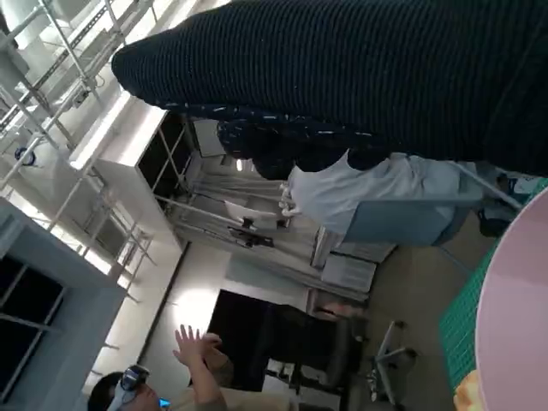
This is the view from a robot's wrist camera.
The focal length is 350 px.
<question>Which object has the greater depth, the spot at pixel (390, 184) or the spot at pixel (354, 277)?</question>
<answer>spot at pixel (354, 277)</answer>
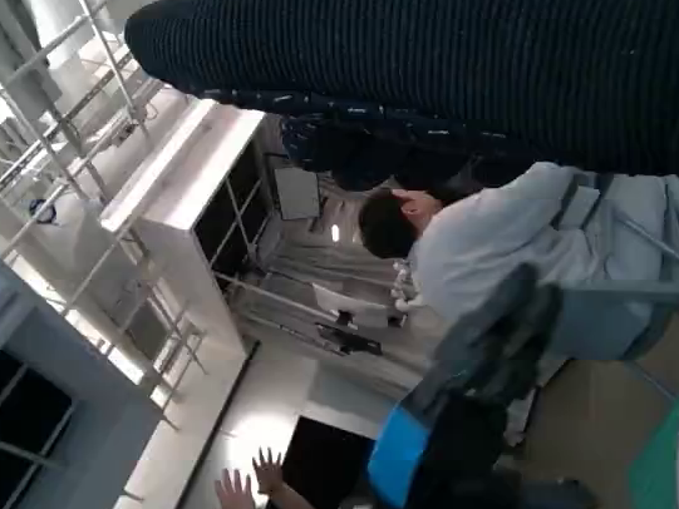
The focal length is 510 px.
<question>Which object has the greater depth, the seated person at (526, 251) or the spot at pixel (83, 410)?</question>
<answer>spot at pixel (83, 410)</answer>
